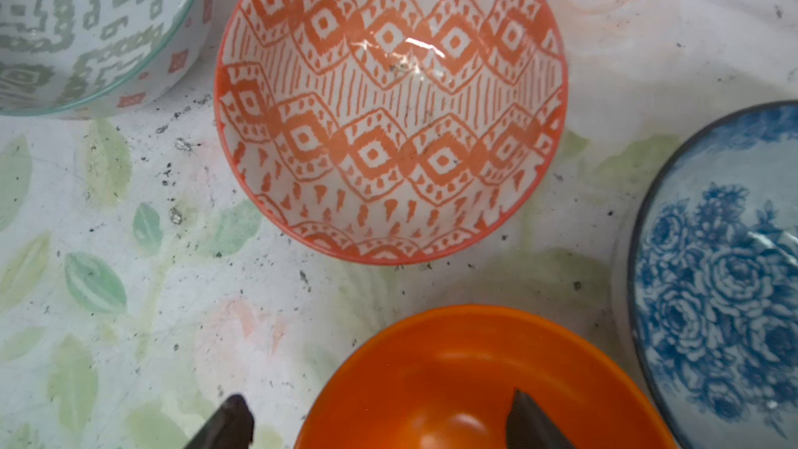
(1) Suppose the robot wants the blue-and-white floral ceramic bowl at (794, 296) to leave its view as fast as possible. Should it rotate the camera left or right?
Solution: left
(2) Would the part of the blue-and-white floral ceramic bowl at (794, 296) survive a crop that discards the right half of the image?
Solution: no
